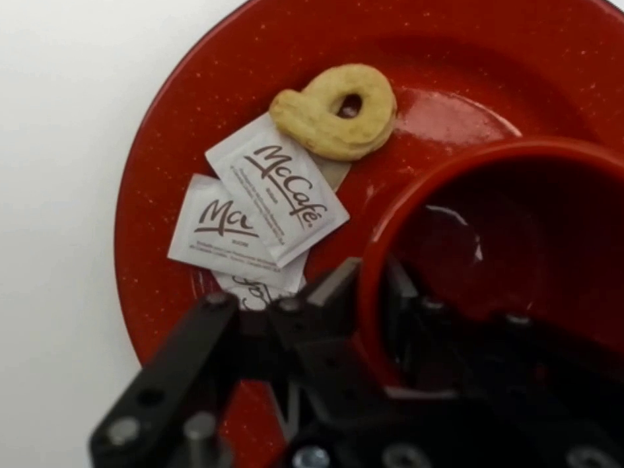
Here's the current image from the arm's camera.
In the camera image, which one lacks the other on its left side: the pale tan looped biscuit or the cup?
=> the pale tan looped biscuit
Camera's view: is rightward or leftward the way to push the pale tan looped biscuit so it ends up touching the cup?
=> rightward
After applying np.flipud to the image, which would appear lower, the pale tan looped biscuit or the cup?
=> the pale tan looped biscuit
